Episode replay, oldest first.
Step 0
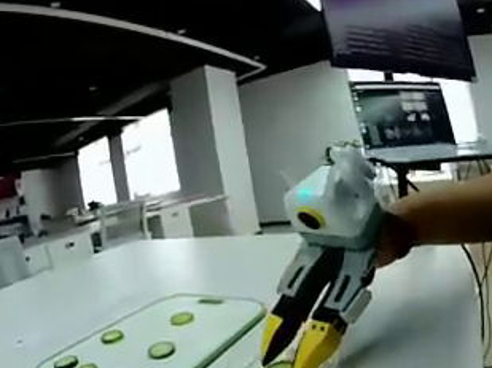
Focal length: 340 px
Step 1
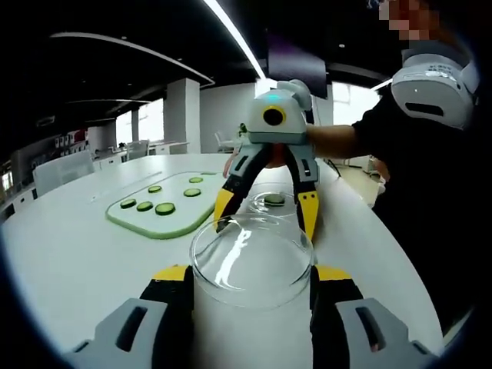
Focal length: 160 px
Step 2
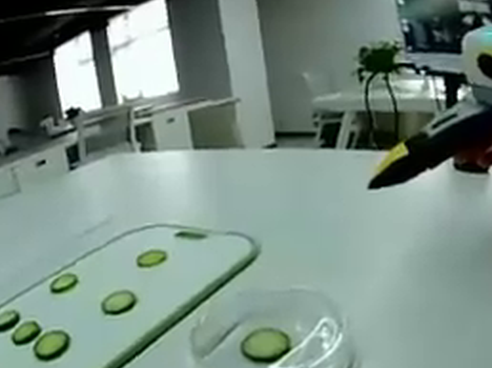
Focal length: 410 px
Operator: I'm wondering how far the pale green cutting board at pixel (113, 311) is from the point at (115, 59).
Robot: Roughly 6.33 m in a straight line.
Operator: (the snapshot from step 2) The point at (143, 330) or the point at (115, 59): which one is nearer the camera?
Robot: The point at (143, 330) is the nearer one.
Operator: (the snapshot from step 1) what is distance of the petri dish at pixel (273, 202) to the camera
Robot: Roughly 0.25 m.
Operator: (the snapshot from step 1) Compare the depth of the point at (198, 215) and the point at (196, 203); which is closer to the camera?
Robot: That would be the point at (198, 215).
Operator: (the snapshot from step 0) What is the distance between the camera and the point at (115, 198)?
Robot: 6.10 m, roughly.
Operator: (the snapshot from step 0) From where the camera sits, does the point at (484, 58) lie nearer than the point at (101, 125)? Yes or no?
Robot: Yes
